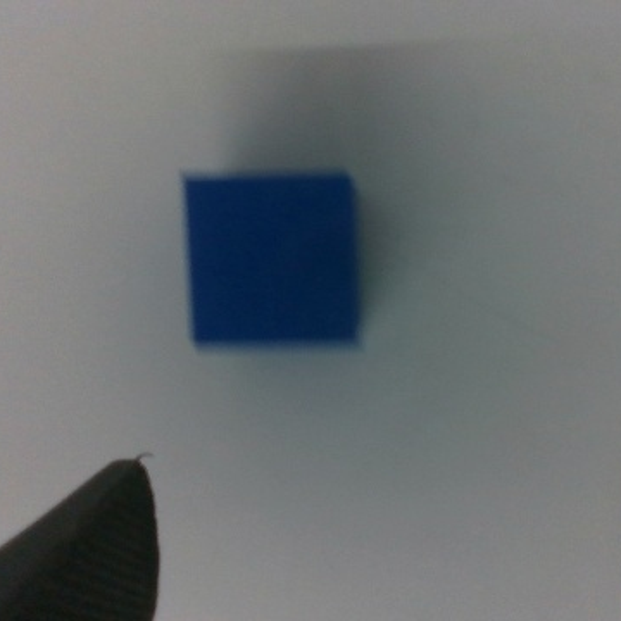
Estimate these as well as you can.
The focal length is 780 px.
Could you work out how far sideways the hand needs to shift to line up with the blue cube? -> Left by 3.2 centimetres.
The blue cube is how far from the camera? -> 22.5 centimetres.
